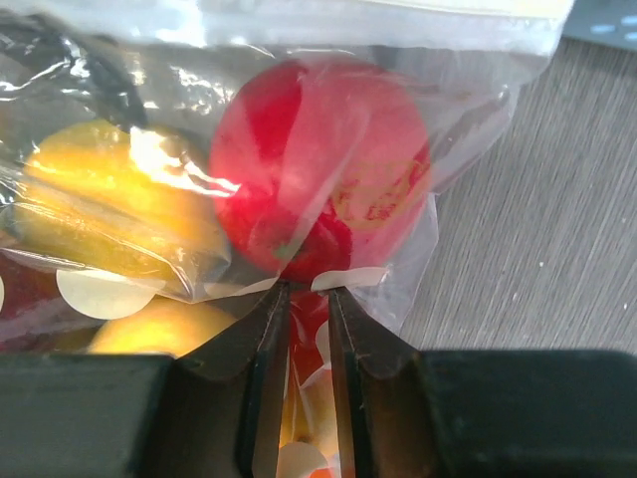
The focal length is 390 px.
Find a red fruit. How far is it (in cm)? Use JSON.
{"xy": [319, 151], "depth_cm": 12.3}
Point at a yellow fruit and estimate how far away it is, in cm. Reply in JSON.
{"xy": [111, 199], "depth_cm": 14.9}
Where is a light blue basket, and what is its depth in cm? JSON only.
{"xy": [607, 22], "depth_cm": 14.7}
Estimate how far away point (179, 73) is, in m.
0.175
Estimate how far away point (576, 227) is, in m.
0.200
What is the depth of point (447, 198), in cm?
19.3
